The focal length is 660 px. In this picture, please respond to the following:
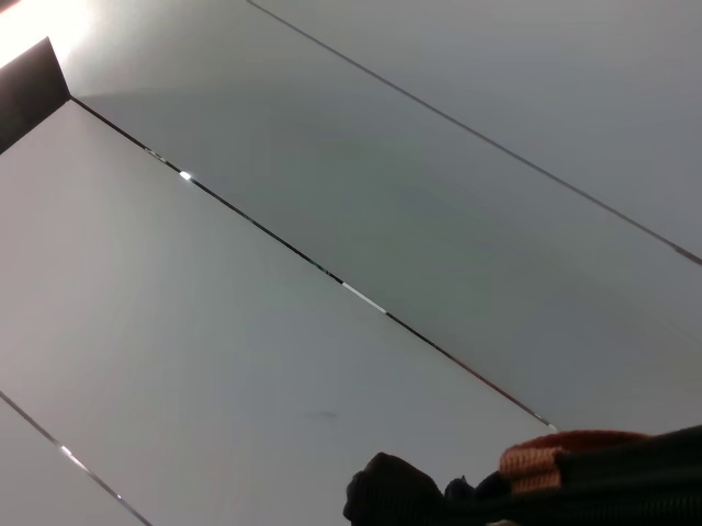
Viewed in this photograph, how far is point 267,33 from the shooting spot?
0.68 m

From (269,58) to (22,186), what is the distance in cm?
52.8

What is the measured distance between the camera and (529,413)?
2.918 ft

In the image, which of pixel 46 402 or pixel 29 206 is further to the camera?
pixel 29 206

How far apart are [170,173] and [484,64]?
64.1 centimetres

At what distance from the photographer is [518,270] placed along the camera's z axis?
70.7 cm

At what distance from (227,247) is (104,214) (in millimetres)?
193

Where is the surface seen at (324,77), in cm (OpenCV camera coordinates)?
(-3.5, -19.0, 67.4)

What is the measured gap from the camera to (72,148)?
1.06 metres

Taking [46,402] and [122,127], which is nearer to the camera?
[46,402]

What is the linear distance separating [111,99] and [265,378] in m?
0.49

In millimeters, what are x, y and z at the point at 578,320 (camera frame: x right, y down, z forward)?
(233, 59, 706)

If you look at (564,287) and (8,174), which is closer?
(564,287)

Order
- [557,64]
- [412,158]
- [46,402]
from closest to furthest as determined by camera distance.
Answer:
1. [557,64]
2. [412,158]
3. [46,402]

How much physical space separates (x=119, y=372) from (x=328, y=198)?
1.197ft

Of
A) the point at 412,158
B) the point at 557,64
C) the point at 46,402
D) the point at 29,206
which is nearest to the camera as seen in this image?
the point at 557,64

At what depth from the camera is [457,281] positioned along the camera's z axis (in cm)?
78.9

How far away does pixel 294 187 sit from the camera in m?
0.87

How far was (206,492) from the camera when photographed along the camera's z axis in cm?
82.2

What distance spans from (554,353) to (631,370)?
0.09 metres

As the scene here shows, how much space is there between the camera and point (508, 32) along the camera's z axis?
1.661 ft

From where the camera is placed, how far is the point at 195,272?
38.09 inches

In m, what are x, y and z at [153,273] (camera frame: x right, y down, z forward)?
(-0.296, 0.013, 0.962)
